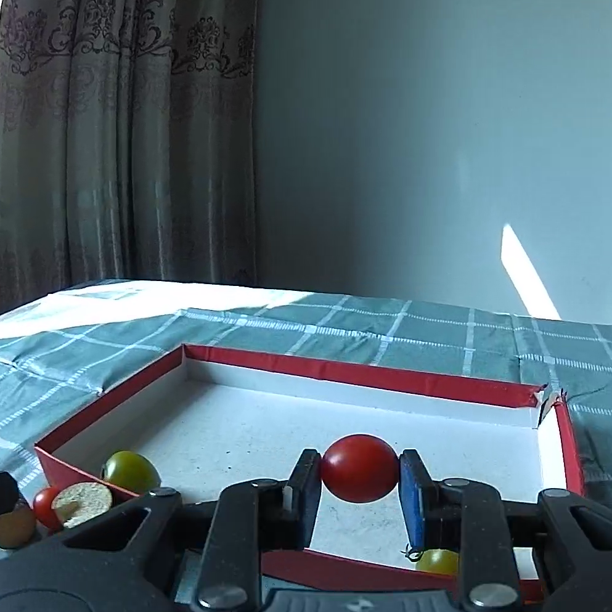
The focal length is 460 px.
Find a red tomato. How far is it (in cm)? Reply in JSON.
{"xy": [358, 469], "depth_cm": 12.4}
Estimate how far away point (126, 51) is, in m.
0.823
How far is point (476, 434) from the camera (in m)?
0.323
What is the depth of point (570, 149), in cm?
87.3
